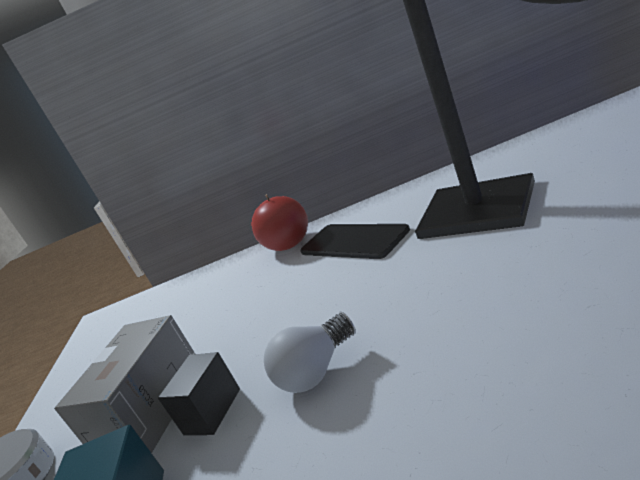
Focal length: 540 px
Between the phone near <356, 240> and the bulb near <304, 353>, the one more in the foreground is the bulb.
In camera coordinates, the block near <200, 394> has a depth of 47.7 centimeters.
Of the box near <127, 383> and point <20, 317>, the one nearer the lens is the box near <127, 383>.
